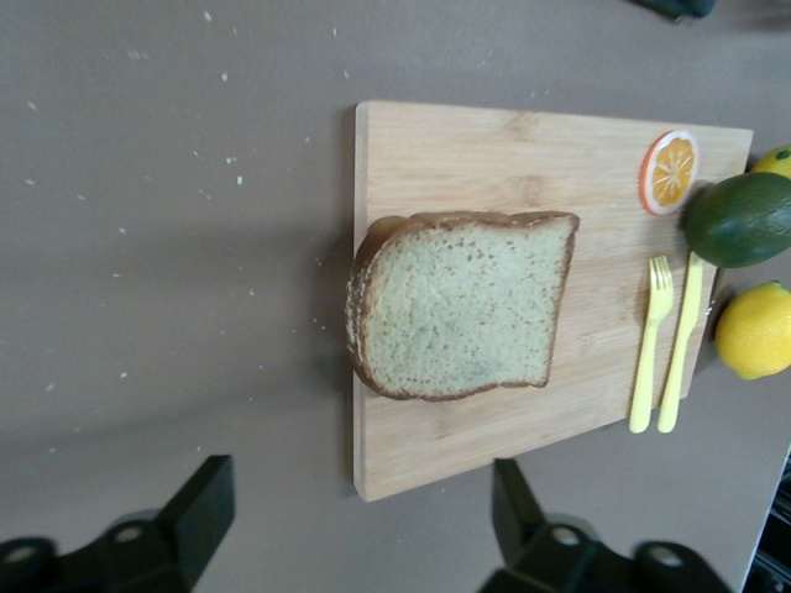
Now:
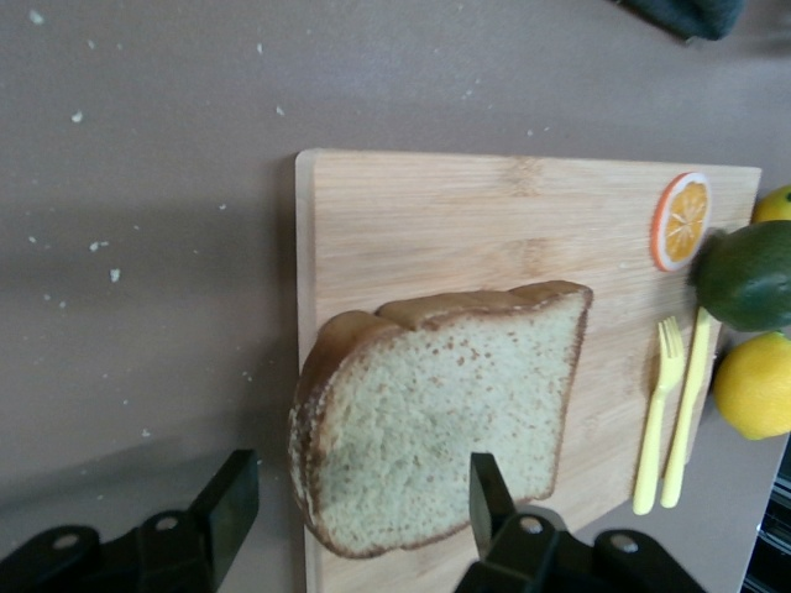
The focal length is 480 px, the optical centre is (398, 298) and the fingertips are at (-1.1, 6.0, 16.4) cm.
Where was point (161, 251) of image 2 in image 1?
[267, 167]
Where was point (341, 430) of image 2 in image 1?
[381, 295]
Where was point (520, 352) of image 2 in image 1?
[517, 259]
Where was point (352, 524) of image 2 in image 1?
[388, 368]
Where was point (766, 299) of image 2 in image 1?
[736, 235]
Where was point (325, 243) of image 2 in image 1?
[374, 166]
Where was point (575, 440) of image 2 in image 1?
[571, 352]
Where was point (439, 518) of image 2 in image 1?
[452, 380]
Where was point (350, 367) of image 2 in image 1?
[388, 248]
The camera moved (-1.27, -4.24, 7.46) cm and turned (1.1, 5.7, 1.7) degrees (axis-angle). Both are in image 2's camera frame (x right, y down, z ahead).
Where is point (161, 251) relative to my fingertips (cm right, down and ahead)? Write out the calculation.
Same point in image 1: (267, 167)
Lens distortion: small
Corrected for the turn = (267, 167) rotated by (-1.1, -5.7, -1.7) degrees = (211, 177)
Disparity in y = 177 - 251 = -74 px
Pixels from centre = 177 - 298 = -121 px
Depth = (focal length * move down - pixels from centre * move ahead) / disparity = (480 * (-4.24) - (-121) * 7.46) / (-74) = (-2035.2 - (-902.66)) / (-74) = -1132.54 / (-74) = 15.3 cm
Right of the camera = (x - centre x) * depth / focal length = (161 - 398) * 15.3 / 480 = -7.6 cm
Down from the camera = (y - centre y) * depth / focal length = (251 - 298) * 15.3 / 480 = -1.5 cm
Offset = (right, down, depth) - fingertips = (-7.6, -1.5, 15.3) - (-1.1, 6.0, 16.4) = (-6.5, -7.5, -1.1) cm
Between the fingers? no
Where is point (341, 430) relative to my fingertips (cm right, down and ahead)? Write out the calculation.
Same point in image 1: (381, 295)
Lens distortion: small
Corrected for the turn = (381, 295) rotated by (-1.1, -5.7, -1.7) degrees = (333, 305)
Disparity in y = 305 - 430 = -125 px
Pixels from centre = 305 - 298 = 7 px
Depth = (focal length * move down - pixels from centre * move ahead) / disparity = (480 * (-4.24) - 7 * 7.46) / (-125) = (-2035.2 - 52.22) / (-125) = -2087.42 / (-125) = 16.7 cm
Right of the camera = (x - centre x) * depth / focal length = (341 - 398) * 16.7 / 480 = -2.0 cm
Down from the camera = (y - centre y) * depth / focal length = (430 - 298) * 16.7 / 480 = 4.6 cm
Offset = (right, down, depth) - fingertips = (-2.0, 4.6, 16.7) - (-1.1, 6.0, 16.4) = (-0.9, -1.4, 0.3) cm
Between the fingers? maybe
